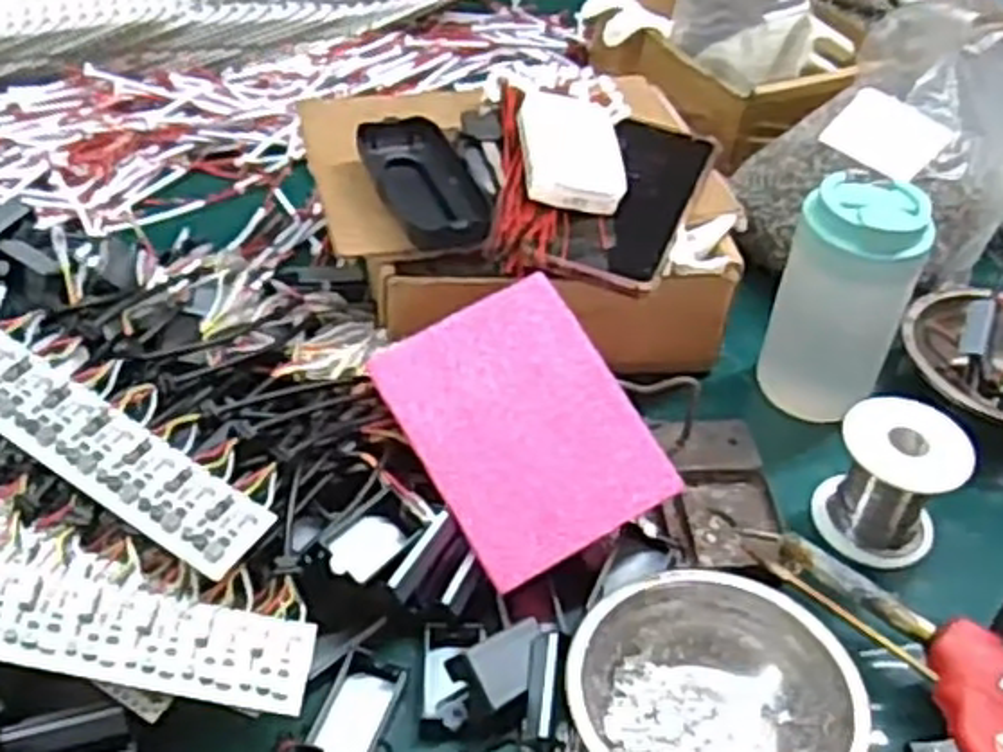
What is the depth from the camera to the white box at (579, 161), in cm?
62.8
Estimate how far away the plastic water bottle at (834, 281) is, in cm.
61.5
